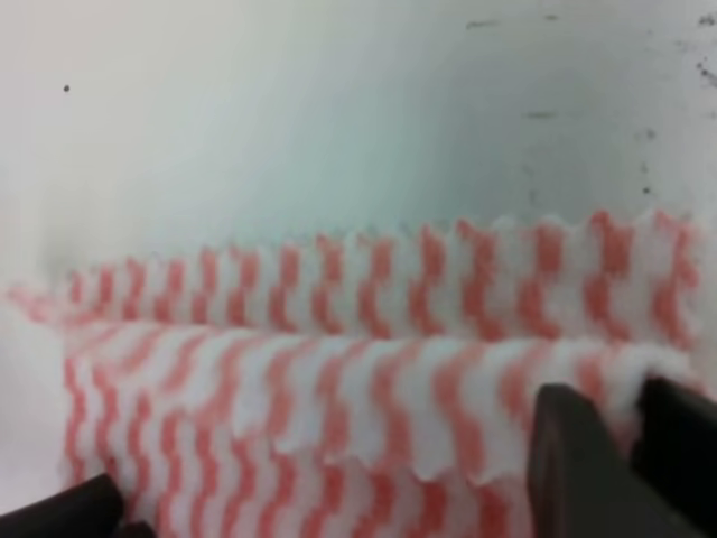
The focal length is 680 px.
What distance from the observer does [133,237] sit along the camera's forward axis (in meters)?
0.22

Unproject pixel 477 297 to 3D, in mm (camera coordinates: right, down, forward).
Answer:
(29, 2, 151)

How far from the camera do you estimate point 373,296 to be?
6.36 inches

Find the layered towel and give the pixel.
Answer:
(370, 371)

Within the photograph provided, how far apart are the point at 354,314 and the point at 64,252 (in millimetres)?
125

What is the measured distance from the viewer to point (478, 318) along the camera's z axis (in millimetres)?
150

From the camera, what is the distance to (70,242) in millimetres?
236

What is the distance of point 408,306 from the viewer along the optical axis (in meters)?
0.16

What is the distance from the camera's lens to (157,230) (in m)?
0.22

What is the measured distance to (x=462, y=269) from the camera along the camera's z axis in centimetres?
15.3

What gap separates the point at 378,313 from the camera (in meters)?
0.16

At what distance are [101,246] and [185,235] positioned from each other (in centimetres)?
3.5

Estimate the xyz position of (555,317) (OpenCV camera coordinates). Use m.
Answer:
(0.044, 0.006, 0.143)
